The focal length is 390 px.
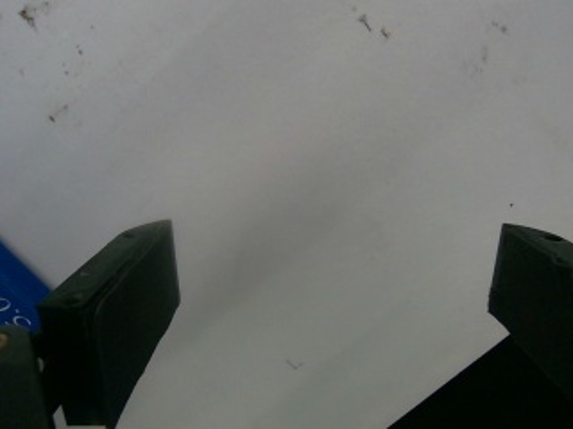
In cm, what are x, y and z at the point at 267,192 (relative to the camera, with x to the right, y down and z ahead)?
(-0.9, -1.0, 18.0)

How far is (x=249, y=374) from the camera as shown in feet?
0.64

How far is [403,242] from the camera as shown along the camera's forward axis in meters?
0.18

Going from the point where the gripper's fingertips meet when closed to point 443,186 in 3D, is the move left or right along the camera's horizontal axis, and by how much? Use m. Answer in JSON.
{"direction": "right", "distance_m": 0.062}

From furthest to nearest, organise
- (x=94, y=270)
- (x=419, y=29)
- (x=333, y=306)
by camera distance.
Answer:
1. (x=333, y=306)
2. (x=419, y=29)
3. (x=94, y=270)

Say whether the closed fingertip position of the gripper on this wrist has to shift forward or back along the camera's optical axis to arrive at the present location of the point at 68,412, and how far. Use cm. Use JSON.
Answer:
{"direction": "back", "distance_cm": 5.0}

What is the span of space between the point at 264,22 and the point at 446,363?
18.6cm

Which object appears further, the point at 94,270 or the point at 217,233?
the point at 217,233

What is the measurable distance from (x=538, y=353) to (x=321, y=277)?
0.374ft

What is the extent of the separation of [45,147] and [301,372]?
0.530ft

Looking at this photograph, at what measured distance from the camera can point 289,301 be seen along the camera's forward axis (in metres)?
0.19

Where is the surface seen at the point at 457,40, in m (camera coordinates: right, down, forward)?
(0.076, -0.077, 0.170)

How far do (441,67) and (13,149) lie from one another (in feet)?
0.64

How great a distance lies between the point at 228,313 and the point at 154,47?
0.415ft

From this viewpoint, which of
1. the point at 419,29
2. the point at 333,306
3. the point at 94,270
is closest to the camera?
the point at 94,270

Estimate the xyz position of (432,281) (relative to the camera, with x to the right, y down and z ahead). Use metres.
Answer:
(0.071, 0.033, 0.189)

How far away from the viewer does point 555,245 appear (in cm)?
8.0

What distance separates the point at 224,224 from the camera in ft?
0.60

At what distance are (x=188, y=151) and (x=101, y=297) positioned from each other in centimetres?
12.1

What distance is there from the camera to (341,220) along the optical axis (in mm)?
183

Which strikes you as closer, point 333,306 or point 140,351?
point 140,351

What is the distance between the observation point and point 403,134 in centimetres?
17.7

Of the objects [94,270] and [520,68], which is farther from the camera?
[520,68]

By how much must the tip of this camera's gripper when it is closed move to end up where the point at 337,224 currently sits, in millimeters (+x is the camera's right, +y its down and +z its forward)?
(12, -3, 70)

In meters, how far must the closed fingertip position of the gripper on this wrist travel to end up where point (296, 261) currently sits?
0.07

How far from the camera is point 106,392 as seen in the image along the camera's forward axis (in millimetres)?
65

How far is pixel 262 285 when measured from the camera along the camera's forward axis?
18.8 cm
